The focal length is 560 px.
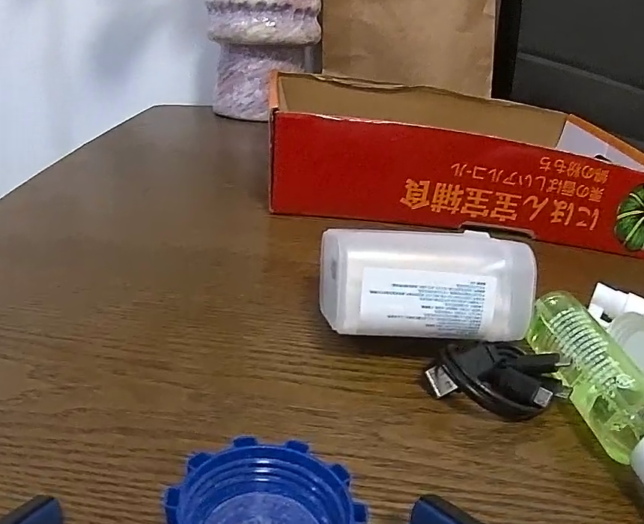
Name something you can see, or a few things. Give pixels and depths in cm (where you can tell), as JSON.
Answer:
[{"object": "green spray bottle", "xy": [608, 387], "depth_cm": 19.7}, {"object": "clear jar", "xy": [428, 294]}, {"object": "black cable", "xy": [496, 376]}, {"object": "wooden table", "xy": [16, 350], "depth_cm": 21.6}]

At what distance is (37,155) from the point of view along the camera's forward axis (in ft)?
2.603

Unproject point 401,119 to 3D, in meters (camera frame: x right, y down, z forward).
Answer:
(0.085, -0.151, 0.575)

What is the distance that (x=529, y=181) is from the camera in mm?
371

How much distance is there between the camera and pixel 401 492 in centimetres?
17.2

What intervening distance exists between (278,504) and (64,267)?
206 mm

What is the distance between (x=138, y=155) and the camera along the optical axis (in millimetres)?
488

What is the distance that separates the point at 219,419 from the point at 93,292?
114 millimetres

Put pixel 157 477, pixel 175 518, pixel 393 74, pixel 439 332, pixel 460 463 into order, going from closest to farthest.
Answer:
pixel 175 518 < pixel 157 477 < pixel 460 463 < pixel 439 332 < pixel 393 74

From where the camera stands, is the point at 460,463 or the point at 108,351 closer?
the point at 460,463

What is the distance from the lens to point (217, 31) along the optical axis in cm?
59.0

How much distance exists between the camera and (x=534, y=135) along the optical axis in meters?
0.587

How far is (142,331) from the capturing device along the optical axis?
239mm

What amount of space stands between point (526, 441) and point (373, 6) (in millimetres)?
562

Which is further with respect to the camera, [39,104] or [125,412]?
[39,104]

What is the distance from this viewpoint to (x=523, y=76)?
58.5cm

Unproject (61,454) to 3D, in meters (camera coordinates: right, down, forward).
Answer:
(-0.089, 0.064, 0.168)

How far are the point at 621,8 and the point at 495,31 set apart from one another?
0.560ft
